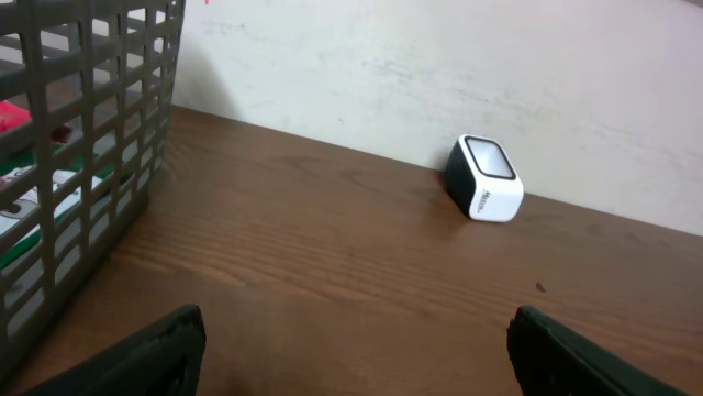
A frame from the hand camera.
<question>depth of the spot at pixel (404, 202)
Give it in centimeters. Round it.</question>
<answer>50 cm</answer>
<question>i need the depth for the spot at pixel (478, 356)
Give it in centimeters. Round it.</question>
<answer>31 cm</answer>
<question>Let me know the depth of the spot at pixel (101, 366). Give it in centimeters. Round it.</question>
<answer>6 cm</answer>
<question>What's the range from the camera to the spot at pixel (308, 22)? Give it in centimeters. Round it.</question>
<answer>50 cm</answer>
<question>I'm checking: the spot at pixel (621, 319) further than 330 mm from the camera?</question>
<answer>yep</answer>
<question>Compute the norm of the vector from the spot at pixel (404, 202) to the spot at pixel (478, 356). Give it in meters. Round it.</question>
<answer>0.24 m</answer>
